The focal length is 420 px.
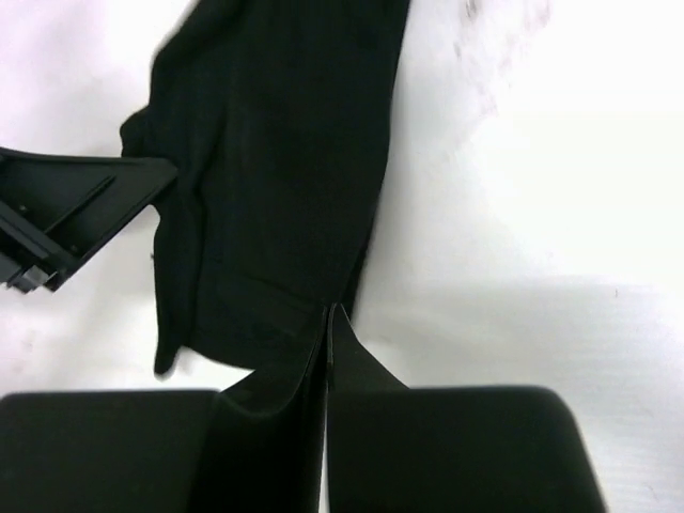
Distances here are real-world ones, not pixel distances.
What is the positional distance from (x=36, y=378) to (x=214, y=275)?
0.28 meters

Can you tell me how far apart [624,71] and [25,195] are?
295 millimetres

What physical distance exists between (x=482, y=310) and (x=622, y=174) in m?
0.08

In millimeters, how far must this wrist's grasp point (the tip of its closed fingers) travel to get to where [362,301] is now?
89

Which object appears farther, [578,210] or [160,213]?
[160,213]

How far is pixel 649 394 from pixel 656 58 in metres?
0.14

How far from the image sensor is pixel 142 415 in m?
0.03

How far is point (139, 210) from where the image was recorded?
0.25 m

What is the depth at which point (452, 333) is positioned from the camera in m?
0.21

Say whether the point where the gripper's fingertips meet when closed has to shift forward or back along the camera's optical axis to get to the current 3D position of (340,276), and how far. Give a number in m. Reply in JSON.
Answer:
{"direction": "forward", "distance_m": 0.082}

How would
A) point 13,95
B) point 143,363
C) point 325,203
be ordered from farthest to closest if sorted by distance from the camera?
1. point 13,95
2. point 143,363
3. point 325,203

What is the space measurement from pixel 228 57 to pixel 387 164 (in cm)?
12.0

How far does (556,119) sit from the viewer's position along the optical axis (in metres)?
0.18

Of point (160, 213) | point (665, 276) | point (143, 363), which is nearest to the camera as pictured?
point (665, 276)

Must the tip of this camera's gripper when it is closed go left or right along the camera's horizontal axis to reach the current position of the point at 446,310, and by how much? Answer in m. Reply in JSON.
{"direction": "right", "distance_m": 0.057}

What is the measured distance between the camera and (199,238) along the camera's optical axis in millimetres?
275

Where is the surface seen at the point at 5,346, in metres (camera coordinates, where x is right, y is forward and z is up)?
(-0.355, 0.436, -0.091)

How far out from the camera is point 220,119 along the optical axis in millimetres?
256

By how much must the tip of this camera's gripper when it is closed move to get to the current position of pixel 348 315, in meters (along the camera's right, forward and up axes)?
(0.008, 0.092, -0.012)

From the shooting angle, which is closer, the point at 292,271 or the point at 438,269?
the point at 438,269

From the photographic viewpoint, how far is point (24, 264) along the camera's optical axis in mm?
211

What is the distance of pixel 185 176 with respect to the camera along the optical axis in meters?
0.27

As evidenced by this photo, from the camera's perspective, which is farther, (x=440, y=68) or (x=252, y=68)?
(x=252, y=68)

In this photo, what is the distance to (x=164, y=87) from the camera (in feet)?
0.91

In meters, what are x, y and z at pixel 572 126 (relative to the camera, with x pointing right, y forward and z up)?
(0.100, 0.182, 0.058)

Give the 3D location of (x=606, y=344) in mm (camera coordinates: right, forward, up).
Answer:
(116, 183, -37)

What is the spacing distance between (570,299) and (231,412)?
0.19m
